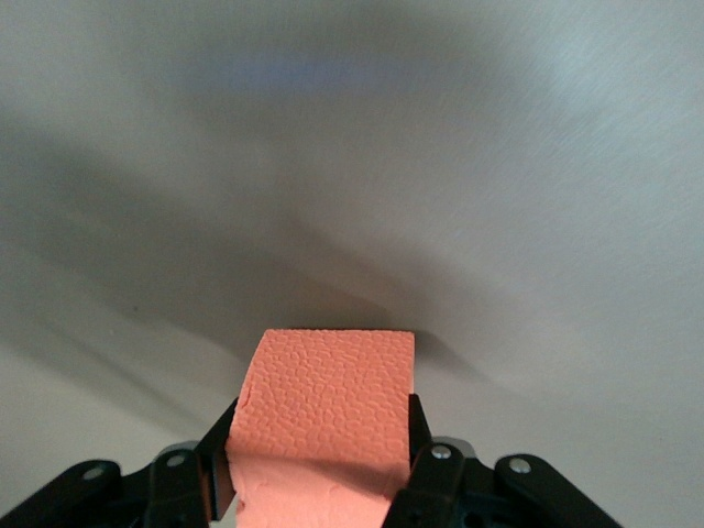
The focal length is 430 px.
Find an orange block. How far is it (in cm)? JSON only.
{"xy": [319, 440], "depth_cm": 12.7}
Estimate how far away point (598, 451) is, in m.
0.177
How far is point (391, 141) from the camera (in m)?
0.137
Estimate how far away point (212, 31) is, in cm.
13.2
